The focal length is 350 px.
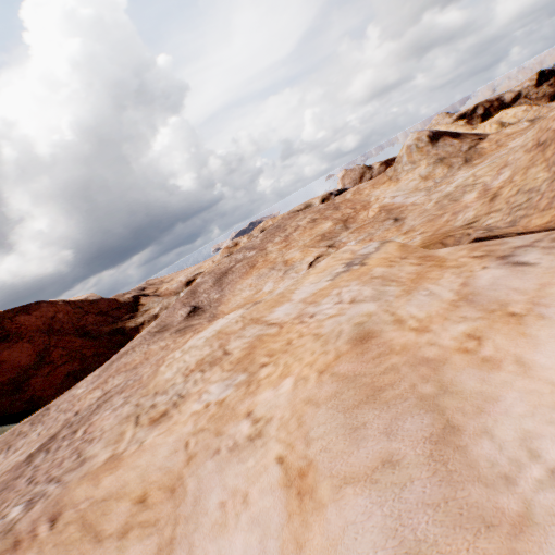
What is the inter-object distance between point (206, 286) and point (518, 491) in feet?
55.0

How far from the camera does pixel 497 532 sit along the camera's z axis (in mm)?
2291

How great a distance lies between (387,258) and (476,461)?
4796 mm

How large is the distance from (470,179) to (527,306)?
36.6 feet

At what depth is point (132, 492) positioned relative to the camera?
4.21 m

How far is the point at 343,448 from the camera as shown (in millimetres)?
3307

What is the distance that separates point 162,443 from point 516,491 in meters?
4.21

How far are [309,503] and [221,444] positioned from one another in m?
1.63

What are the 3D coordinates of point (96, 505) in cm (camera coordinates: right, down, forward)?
(-220, 276, 421)

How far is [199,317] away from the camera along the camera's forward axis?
49.9 feet

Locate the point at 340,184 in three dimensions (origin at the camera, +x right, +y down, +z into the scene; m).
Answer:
(11.26, -16.93, 63.27)

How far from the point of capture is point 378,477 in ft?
9.59

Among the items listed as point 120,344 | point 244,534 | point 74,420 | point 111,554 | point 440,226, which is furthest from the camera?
point 120,344

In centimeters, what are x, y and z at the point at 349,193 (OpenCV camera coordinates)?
(543, -639, 2639)

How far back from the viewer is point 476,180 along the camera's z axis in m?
12.8

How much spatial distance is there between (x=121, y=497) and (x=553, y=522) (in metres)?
4.23

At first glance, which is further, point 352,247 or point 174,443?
point 352,247

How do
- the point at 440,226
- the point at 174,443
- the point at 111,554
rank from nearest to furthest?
the point at 111,554 < the point at 174,443 < the point at 440,226

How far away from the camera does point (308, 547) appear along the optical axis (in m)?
2.68

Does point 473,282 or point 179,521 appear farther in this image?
point 473,282

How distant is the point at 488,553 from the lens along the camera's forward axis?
221 centimetres

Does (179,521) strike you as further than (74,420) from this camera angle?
No

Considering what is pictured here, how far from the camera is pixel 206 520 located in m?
3.34
